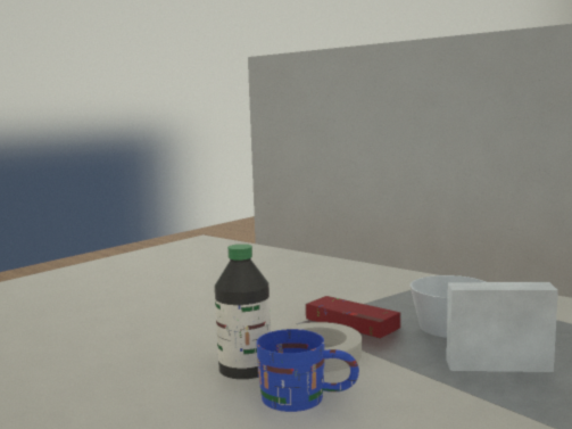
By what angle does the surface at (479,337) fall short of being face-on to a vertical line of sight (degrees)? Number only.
90
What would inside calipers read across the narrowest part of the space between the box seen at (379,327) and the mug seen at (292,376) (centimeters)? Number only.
17.6
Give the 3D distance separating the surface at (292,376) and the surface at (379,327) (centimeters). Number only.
24.5
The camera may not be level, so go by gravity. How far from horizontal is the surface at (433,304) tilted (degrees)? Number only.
77
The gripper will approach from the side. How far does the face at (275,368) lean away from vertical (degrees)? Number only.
1
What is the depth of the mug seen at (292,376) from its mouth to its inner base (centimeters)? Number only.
5.9
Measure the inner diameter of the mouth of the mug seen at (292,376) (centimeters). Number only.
7.3
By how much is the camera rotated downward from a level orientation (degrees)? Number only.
10
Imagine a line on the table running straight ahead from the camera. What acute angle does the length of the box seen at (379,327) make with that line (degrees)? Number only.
48
